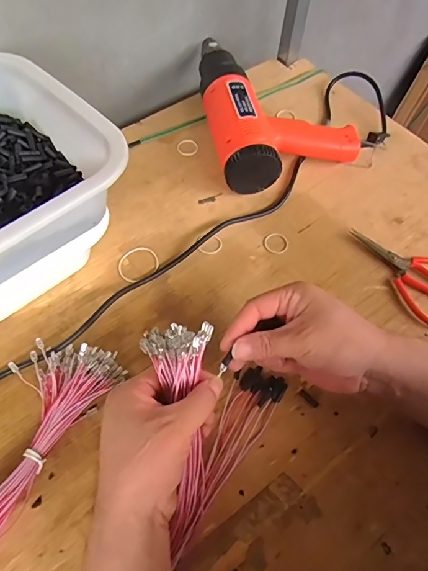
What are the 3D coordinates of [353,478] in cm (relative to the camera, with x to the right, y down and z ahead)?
(12.8, 17.7, 39.0)

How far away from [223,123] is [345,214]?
0.630 feet

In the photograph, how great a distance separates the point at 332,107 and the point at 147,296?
0.428 meters

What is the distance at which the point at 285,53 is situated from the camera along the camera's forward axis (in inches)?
27.81

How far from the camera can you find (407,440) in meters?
0.403

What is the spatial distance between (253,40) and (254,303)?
1.874 feet

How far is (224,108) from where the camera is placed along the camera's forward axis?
0.539 metres

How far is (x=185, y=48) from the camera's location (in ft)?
2.144

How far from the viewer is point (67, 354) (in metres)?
0.422

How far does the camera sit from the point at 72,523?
1.187 ft

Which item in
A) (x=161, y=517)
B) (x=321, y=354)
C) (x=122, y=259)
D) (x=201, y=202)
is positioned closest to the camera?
(x=161, y=517)

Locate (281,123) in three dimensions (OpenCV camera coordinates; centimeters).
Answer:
(8.6, -20.6, 54.3)

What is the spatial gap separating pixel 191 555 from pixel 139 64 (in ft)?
2.043

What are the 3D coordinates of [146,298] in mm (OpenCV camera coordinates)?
(-75, 14, 470)

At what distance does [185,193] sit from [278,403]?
28.8 centimetres

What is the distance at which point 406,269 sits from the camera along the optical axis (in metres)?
0.496

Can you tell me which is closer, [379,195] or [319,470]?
[319,470]

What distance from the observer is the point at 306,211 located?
1.782ft

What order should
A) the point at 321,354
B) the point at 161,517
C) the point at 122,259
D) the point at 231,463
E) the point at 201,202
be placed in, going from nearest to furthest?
the point at 161,517 < the point at 321,354 < the point at 231,463 < the point at 122,259 < the point at 201,202

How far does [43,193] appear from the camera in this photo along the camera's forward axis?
39.9cm

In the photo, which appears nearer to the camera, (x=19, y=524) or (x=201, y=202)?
(x=19, y=524)

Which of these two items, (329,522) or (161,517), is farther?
(329,522)

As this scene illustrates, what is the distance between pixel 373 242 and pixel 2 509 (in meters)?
0.461
